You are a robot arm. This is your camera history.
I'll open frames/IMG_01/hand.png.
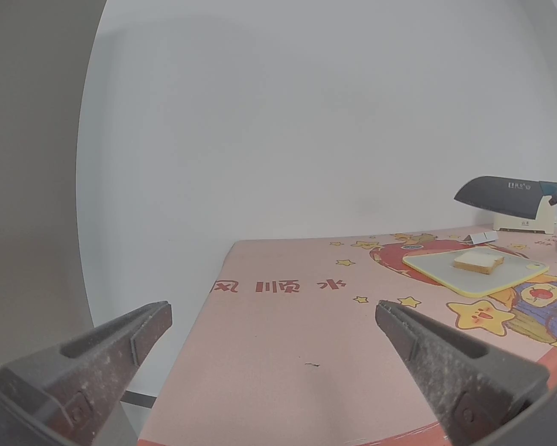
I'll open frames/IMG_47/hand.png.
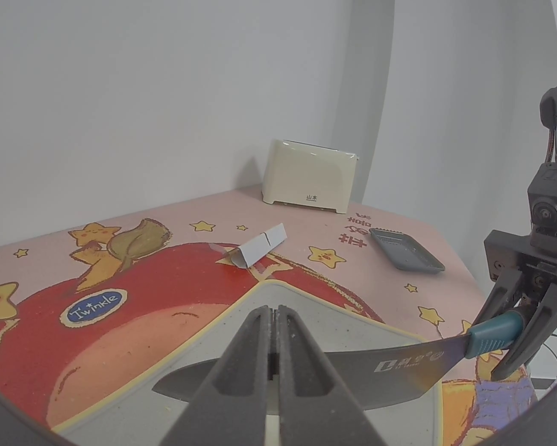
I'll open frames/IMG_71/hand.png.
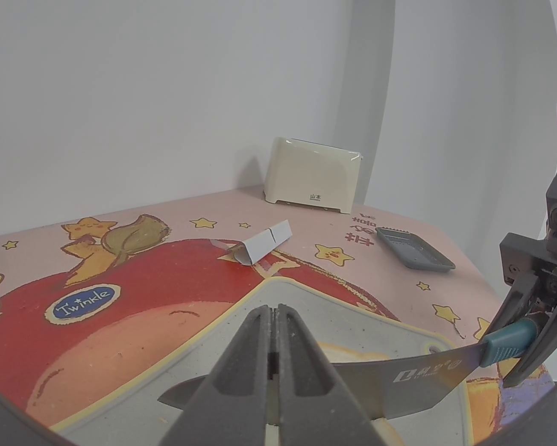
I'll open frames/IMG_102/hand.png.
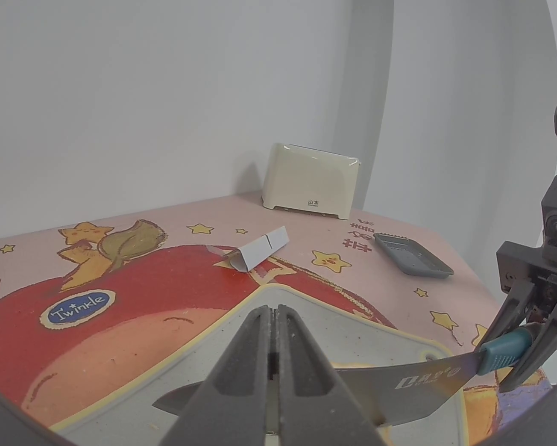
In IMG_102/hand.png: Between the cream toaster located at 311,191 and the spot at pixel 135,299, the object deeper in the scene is the cream toaster located at 311,191.
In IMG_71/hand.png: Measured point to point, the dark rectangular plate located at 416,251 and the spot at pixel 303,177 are 30cm apart.
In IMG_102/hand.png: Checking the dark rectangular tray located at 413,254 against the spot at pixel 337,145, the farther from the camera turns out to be the spot at pixel 337,145.
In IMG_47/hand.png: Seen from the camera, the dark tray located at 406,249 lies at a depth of 40cm.
